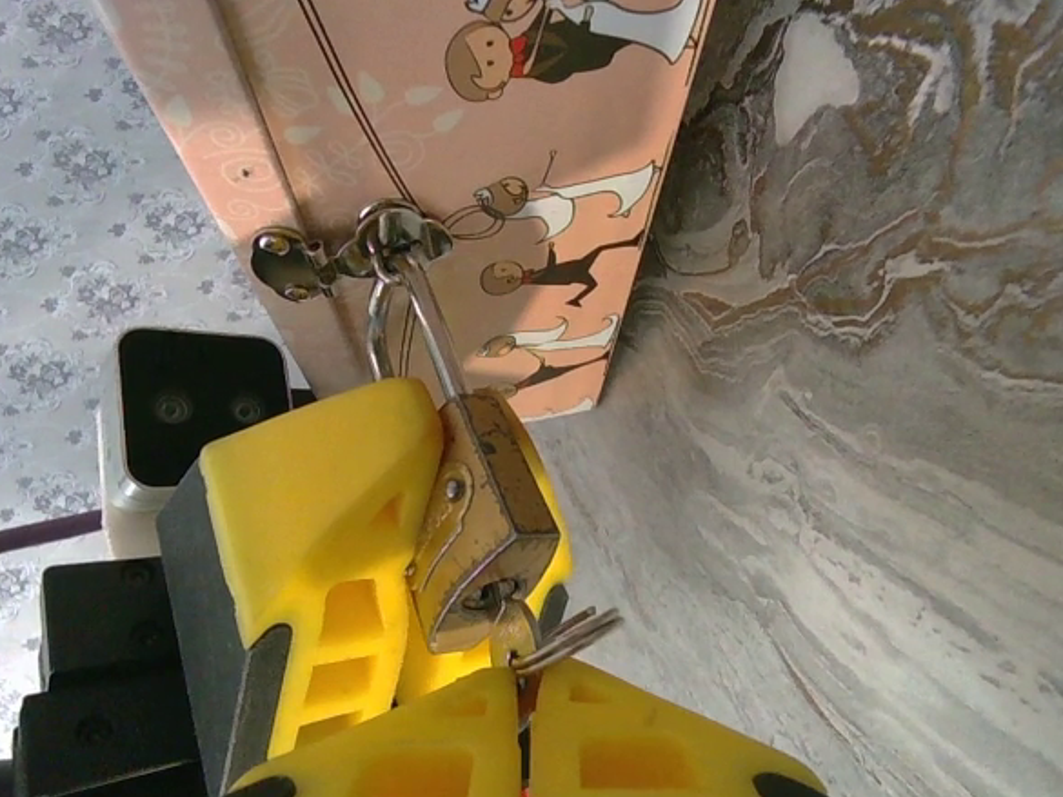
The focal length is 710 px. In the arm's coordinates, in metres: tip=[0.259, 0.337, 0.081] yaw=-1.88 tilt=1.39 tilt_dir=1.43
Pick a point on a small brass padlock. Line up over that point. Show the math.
Small brass padlock: pixel (489, 518)
Where the gripper would land: (939, 622)
Error right in the picture ≈ -0.013 m
Error up in the picture ≈ 0.021 m
Picture right, in the arm's axes = (cos(yaw), sin(yaw)) = (cos(-1.88), sin(-1.88)) = (-0.304, -0.953)
Picture up, in the arm's axes = (-sin(yaw), cos(yaw)) = (0.953, -0.304)
Move = error right * picture right + error up * picture up = -0.013 * (-0.304, -0.953) + 0.021 * (0.953, -0.304) = (0.024, 0.006) m
Target = tip + move = (0.259, 0.337) + (0.024, 0.006) = (0.283, 0.343) m
Length of the move = sqrt(0.024^2 + 0.006^2) = 0.025 m
Lined up before the move (within 0.02 m)? 0.025 >= 0.02, so no
